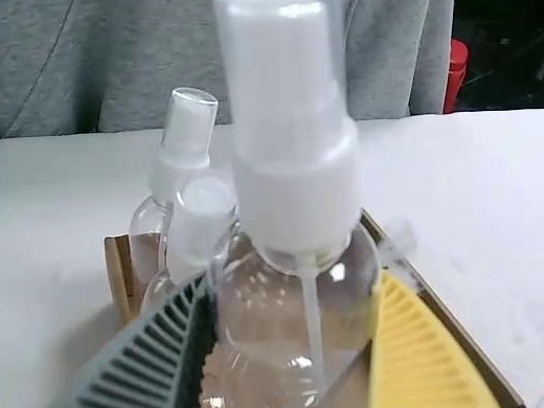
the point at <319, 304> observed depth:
10.3 centimeters
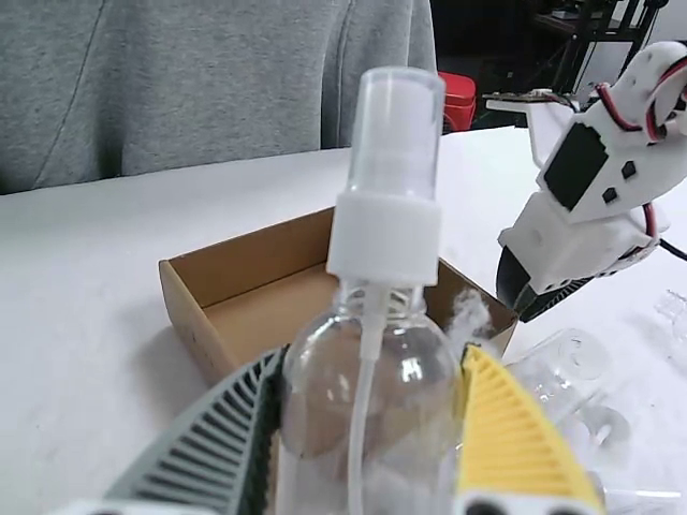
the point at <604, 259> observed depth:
24.4 centimeters
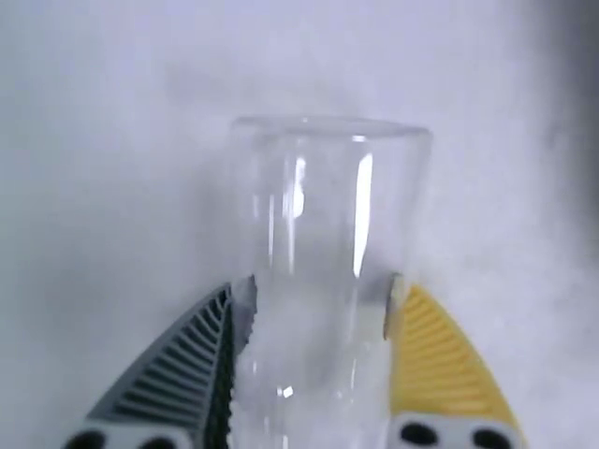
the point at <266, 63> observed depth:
12.8 centimeters
